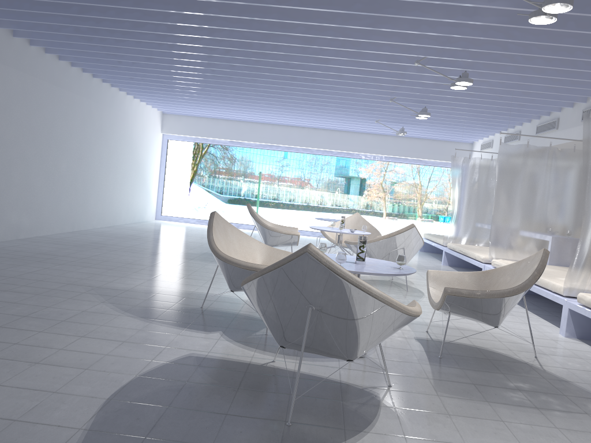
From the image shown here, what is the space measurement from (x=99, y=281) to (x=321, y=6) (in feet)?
9.88

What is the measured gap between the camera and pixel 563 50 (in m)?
4.71

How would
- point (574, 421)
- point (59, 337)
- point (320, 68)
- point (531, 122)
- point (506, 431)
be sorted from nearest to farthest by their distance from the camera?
point (506, 431) → point (574, 421) → point (59, 337) → point (320, 68) → point (531, 122)

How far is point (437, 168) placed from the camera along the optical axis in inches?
517

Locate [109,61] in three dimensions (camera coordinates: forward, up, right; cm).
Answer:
(707, 221, -256)

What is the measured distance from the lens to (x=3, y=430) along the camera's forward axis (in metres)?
1.85

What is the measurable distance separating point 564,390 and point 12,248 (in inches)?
221

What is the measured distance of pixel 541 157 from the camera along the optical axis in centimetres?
640

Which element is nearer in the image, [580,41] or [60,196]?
[580,41]

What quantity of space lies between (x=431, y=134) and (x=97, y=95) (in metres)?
6.49

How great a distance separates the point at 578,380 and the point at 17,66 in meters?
6.61

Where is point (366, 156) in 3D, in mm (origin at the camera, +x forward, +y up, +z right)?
(11603, 1472, 1603)

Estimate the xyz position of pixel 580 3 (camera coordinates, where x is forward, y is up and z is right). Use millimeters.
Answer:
(3679, 1570, 2052)

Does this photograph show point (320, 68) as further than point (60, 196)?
No

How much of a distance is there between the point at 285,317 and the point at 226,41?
4.09 meters

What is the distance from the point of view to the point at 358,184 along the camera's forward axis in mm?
13272

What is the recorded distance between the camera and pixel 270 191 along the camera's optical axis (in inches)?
528

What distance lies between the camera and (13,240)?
21.2 ft

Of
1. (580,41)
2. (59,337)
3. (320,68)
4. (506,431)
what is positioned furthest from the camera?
(320,68)

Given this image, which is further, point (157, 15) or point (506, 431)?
point (157, 15)

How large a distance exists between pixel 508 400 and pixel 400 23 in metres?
3.20

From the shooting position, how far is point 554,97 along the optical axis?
253 inches

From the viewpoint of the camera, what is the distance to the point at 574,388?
297 cm
